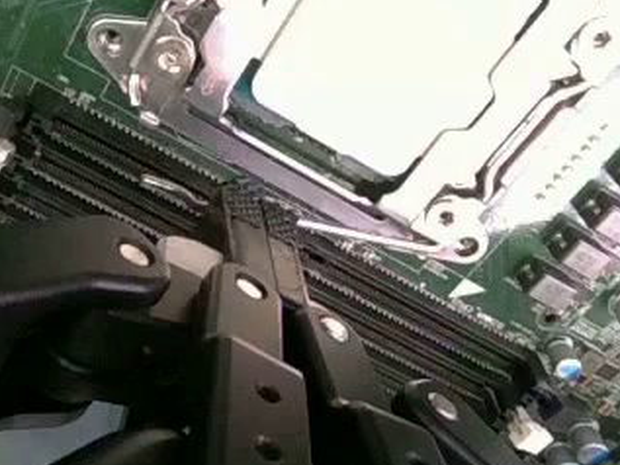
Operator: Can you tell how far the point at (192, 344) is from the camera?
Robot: Maybe 10.4 centimetres.
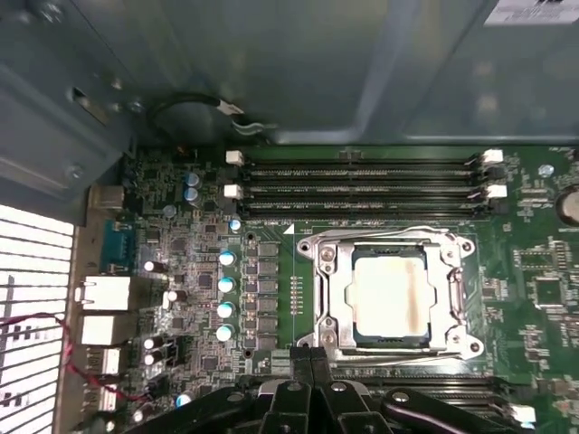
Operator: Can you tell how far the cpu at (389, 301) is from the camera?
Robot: Maybe 19.6 centimetres.
